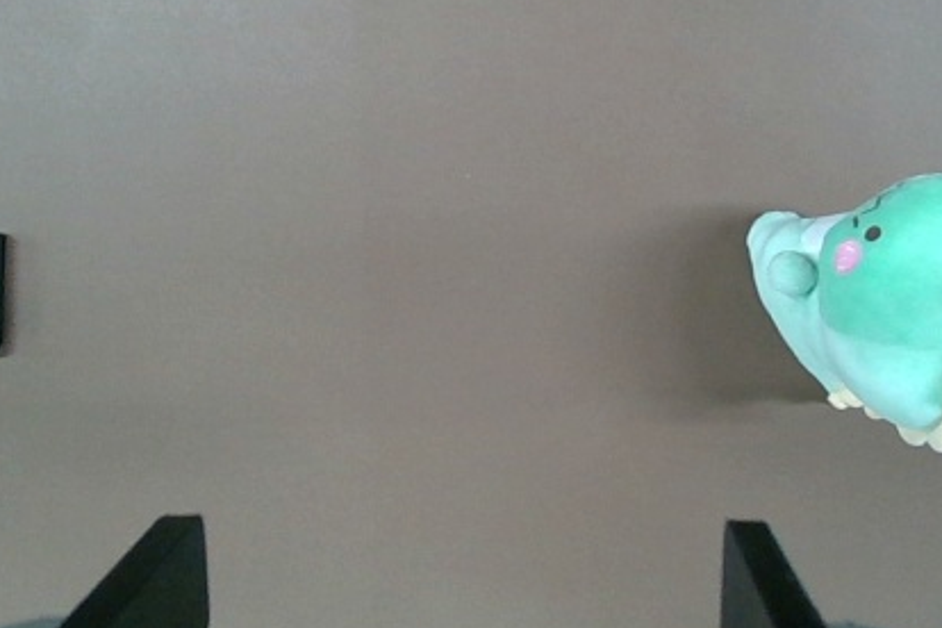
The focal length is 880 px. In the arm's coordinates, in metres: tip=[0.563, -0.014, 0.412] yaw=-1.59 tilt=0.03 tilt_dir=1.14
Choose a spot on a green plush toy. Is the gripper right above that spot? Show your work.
Green plush toy: pixel (906, 299)
Where the gripper would land: (527, 248)
Gap right in the image ≈ 0.179 m
Gap up in the image ≈ -0.004 m
Image right, in the arm's axes = (cos(yaw), sin(yaw)) = (cos(-1.59), sin(-1.59)) = (-0.019, -1.000)
Image up, in the arm's axes = (-sin(yaw), cos(yaw)) = (1.000, -0.019)
Move = gap right · image right + gap up · image up = 0.179 · (-0.019, -1.000) + (-0.004) · (1.000, -0.019) = (-0.007, -0.179) m
New position = tip + move = (0.563, -0.014) + (-0.007, -0.179) = (0.556, -0.193) m
Distance to move = √((-0.007)² + (-0.179)²) = 0.179 m
Lined up (within 0.02 m)? 0.179 ≥ 0.02, so no
